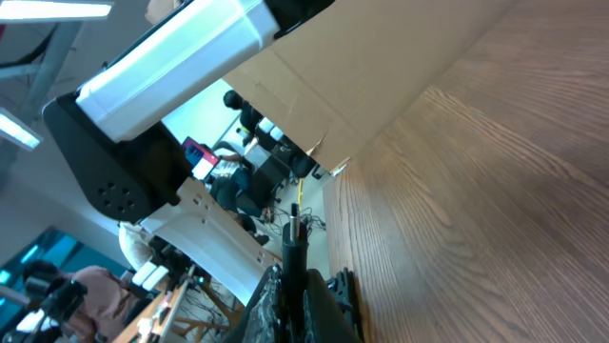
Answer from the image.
The camera is separated from the spot at pixel (491, 261) by 38.1 centimetres.
Relative to the camera, the spot at pixel (132, 255) sits at a depth of 165.5 centimetres.
Along the camera's viewing axis, the spot at pixel (418, 32) is 76.5 centimetres out.
Measured from the camera, the spot at pixel (493, 114) is 54.2 centimetres away.
The distance from the camera to the spot at pixel (520, 254) is 35.7 centimetres.
Relative to the camera, the spot at pixel (184, 282) sits at a depth of 157.9 centimetres.
Seen from the camera, the spot at pixel (524, 321) lies at a depth of 31.3 centimetres.
